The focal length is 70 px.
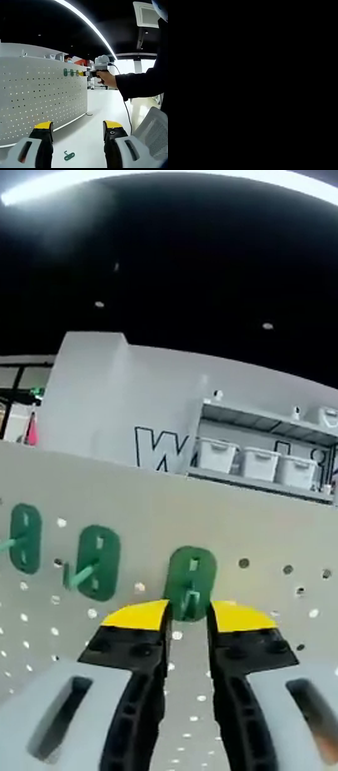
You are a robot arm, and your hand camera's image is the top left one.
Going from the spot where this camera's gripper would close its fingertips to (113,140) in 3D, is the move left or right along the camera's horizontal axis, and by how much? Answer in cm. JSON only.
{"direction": "right", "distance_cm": 4.5}

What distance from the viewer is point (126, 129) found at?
0.302 m

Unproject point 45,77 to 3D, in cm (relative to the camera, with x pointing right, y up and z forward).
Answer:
(-16.6, 3.1, 29.6)

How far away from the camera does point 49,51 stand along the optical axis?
2733mm

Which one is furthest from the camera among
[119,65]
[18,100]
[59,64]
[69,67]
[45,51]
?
[119,65]

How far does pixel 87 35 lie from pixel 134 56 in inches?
166.26

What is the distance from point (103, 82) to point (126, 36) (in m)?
3.460

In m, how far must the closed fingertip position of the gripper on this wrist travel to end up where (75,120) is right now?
0.386

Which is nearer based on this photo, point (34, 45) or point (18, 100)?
point (18, 100)

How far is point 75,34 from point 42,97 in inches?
116.40

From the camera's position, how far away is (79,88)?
499mm

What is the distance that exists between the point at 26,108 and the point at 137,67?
645.3cm

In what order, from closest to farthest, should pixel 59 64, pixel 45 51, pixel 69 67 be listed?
pixel 59 64, pixel 69 67, pixel 45 51

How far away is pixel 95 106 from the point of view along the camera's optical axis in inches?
28.94

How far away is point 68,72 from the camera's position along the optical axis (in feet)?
1.347

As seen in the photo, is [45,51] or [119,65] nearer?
[45,51]

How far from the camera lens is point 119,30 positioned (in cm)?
209.9

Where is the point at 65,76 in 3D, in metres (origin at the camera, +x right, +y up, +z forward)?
(-0.099, 0.043, 0.392)

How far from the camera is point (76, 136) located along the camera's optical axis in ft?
0.961

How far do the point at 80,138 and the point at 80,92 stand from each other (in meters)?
0.301

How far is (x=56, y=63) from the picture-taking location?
34.1 centimetres

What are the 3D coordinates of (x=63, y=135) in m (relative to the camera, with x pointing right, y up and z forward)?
(-0.096, -0.254, 0.291)

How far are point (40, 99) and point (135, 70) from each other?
6.265 meters

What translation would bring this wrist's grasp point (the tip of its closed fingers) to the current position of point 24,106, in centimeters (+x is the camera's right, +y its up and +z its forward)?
(-21.6, -3.3, 8.7)

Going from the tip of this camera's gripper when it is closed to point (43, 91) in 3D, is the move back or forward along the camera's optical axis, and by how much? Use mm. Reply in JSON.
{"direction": "forward", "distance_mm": 165}

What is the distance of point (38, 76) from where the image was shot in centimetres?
26.4

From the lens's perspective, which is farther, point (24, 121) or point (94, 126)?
point (94, 126)
